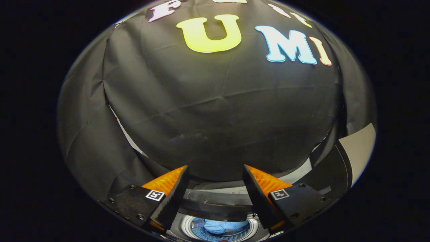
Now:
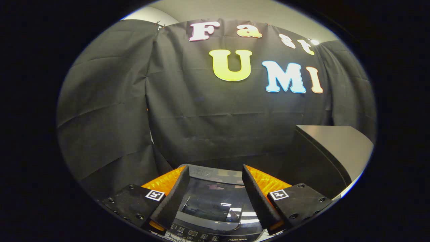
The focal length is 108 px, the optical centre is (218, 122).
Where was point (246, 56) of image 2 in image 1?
[231, 21]
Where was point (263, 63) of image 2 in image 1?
[257, 28]
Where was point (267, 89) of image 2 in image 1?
[269, 58]
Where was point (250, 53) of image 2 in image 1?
[235, 17]
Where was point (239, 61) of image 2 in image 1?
[222, 26]
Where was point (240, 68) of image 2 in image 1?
[224, 35]
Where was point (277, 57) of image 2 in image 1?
[274, 23]
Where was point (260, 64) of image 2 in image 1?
[253, 29]
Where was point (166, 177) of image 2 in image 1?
on the gripper
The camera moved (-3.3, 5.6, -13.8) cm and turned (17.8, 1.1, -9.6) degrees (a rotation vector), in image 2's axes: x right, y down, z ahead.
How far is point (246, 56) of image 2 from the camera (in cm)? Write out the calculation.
In image 1: (231, 21)
Lens distortion: too large to triangulate
Depth ≈ 59.0 cm
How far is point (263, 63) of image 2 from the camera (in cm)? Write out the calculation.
In image 1: (257, 28)
Lens distortion: too large to triangulate
Depth ≈ 60.2 cm
